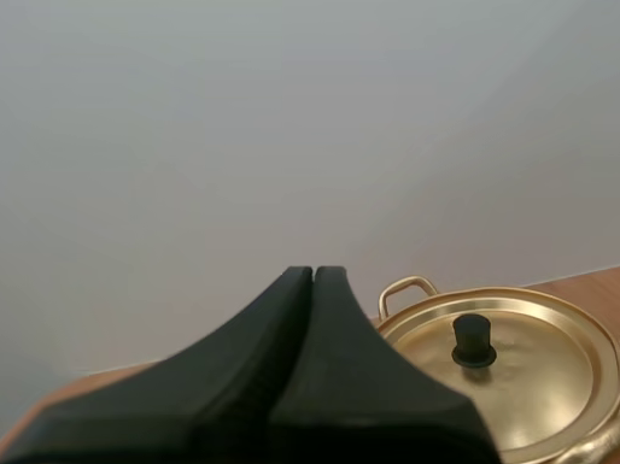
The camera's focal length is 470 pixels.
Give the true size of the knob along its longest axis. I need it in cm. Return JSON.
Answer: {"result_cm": 3.2}
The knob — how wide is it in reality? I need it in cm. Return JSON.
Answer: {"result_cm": 2.1}
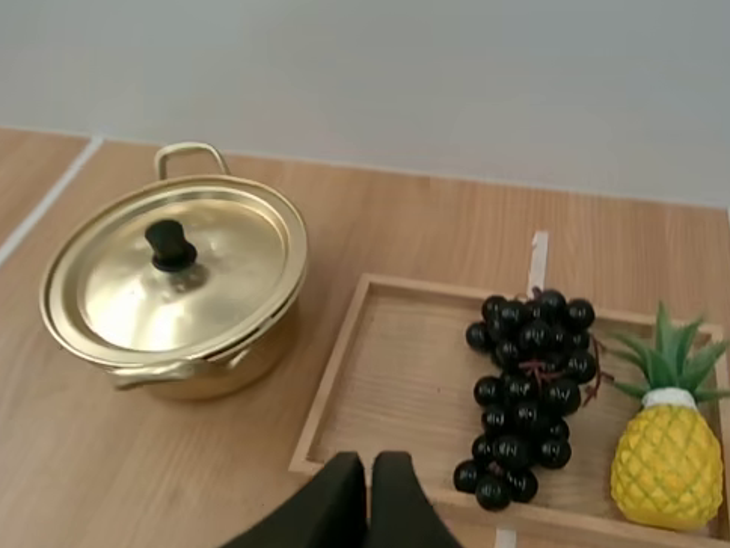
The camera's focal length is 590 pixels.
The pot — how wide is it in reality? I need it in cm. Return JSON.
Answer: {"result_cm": 16.6}
